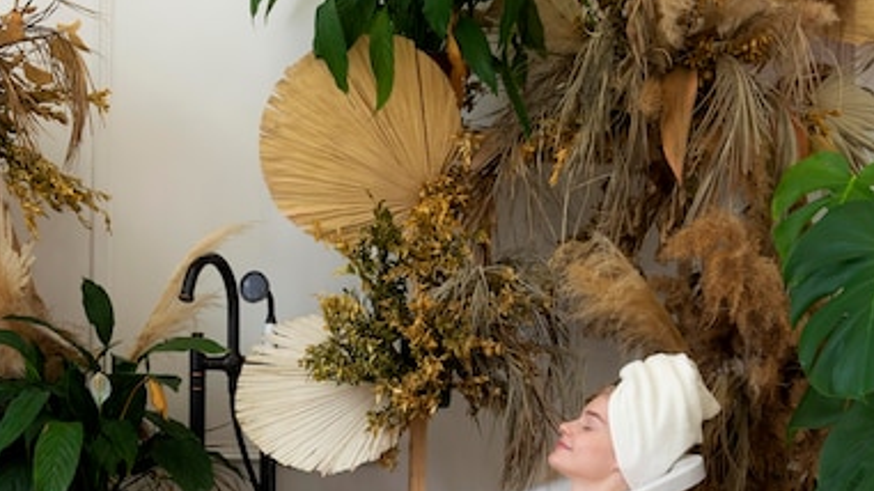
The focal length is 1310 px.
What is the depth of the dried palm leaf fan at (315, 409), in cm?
242.2
